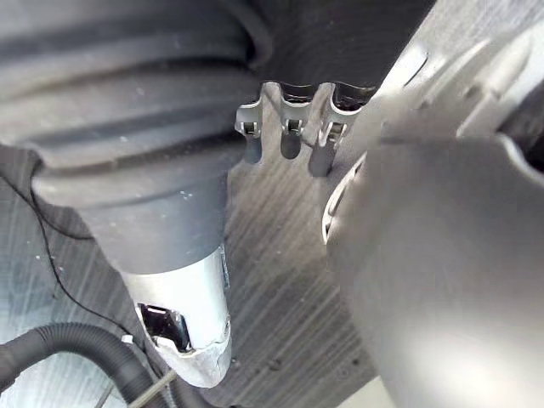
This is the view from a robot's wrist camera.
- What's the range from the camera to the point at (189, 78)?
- 3.7 cm
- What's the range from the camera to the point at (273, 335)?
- 71.0 cm
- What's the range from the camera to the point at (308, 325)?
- 67.6 cm
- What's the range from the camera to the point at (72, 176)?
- 3.7 cm
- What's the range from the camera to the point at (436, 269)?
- 9.9 cm
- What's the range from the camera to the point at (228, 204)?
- 62.7 cm
